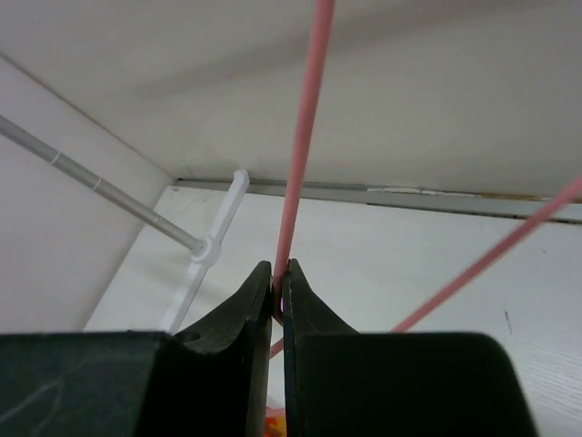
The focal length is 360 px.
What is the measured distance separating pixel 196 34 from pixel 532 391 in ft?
1.700

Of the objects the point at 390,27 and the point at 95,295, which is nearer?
the point at 390,27

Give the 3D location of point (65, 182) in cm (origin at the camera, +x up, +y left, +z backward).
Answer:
(8.6, 51.0, -79.8)

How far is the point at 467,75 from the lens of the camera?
0.318m

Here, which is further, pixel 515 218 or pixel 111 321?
pixel 111 321

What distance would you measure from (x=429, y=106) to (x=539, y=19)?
0.407 ft

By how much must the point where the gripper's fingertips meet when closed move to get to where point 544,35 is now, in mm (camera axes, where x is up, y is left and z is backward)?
(156, -191, -113)

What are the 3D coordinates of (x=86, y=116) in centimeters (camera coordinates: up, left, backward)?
(23.9, 46.9, -81.0)

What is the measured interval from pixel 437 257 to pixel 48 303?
829 millimetres

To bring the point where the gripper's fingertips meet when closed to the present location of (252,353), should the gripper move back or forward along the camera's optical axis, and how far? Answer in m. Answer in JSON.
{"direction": "back", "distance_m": 0.084}

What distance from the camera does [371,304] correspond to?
1.548 feet

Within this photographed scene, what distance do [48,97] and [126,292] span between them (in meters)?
0.451

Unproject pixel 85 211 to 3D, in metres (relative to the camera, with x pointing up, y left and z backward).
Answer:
(0.022, 0.486, -0.834)

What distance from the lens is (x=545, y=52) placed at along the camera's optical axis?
27.2 centimetres

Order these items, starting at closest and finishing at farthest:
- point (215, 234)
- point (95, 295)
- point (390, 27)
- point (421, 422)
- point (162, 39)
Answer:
point (421, 422) → point (390, 27) → point (162, 39) → point (215, 234) → point (95, 295)

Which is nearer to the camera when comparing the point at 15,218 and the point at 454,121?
the point at 454,121

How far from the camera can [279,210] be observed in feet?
2.168

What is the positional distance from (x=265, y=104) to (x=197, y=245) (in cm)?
30.2

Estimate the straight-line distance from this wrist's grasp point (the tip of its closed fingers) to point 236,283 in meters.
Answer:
0.496

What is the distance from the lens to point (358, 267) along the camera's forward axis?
511 millimetres

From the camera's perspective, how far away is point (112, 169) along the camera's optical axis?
34.07 inches

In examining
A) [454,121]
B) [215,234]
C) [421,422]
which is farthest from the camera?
[215,234]

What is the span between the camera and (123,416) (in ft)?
0.096

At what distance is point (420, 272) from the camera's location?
457 mm

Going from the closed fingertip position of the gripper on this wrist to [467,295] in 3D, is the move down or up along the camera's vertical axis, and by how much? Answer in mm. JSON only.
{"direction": "down", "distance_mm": 66}

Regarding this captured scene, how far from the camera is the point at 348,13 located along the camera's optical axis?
1.026 ft

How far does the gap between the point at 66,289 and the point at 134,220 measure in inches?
8.59
